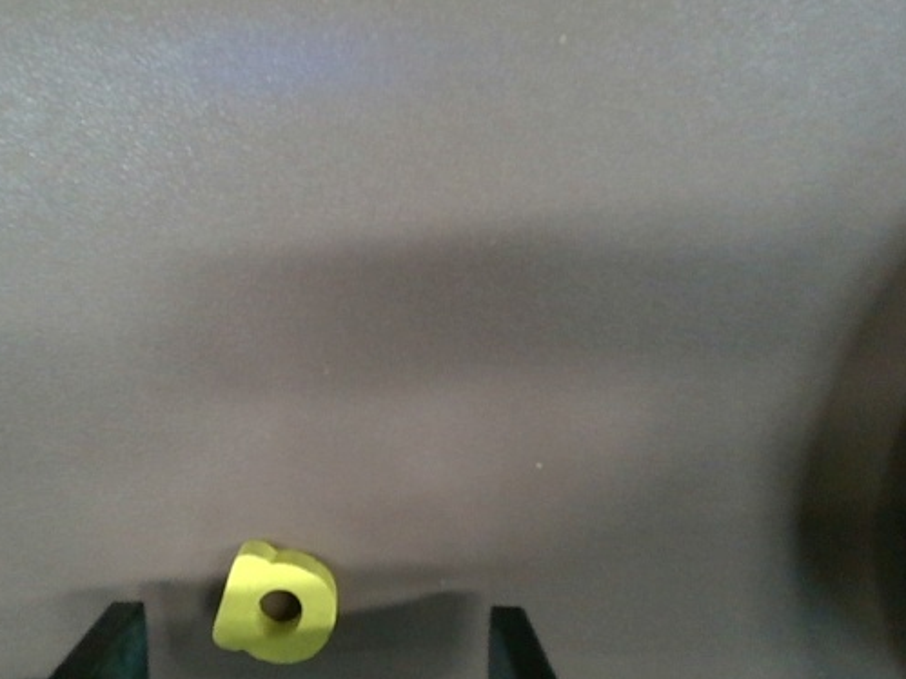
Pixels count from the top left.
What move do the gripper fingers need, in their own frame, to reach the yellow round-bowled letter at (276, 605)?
left: 1.0 centimetres / up: 0.8 centimetres / back: 0.3 centimetres

